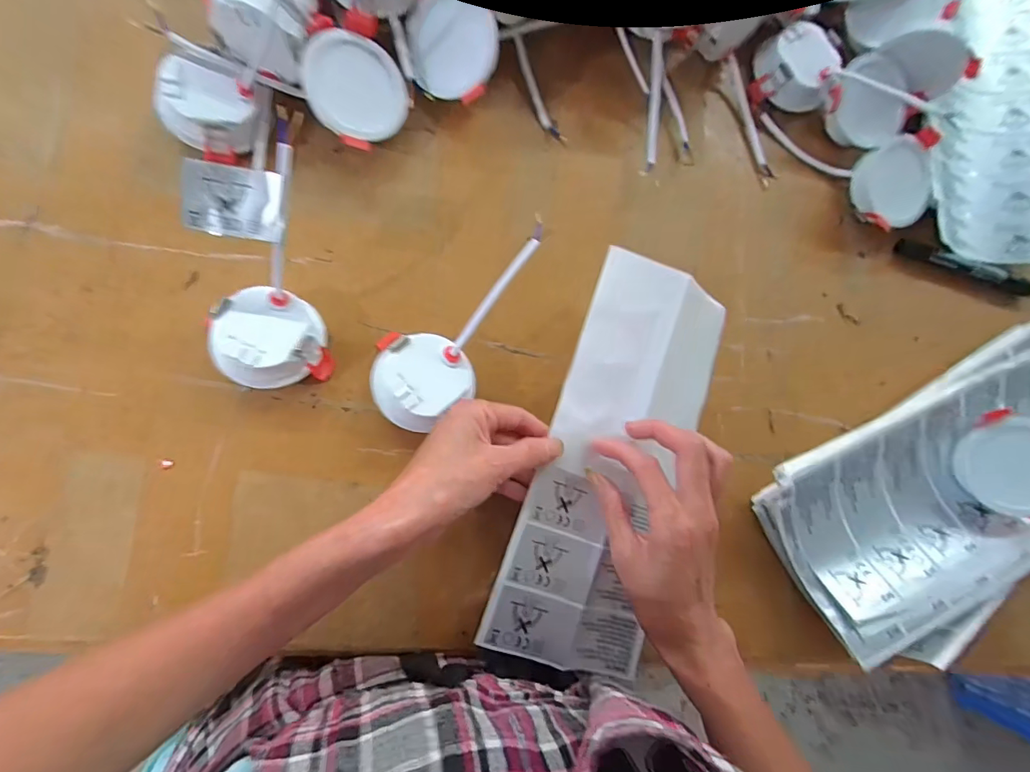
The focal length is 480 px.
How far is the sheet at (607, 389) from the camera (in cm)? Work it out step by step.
Edges: (682, 271), (551, 666)
True span ≈ 30.7 cm
Span in the image = √((682 − 551)² + (666 − 271)²) = 416 px
Distance from the camera = focal length × true span ÷ span in the image = 480 × 30.7 ÷ 416 = 35.4 cm
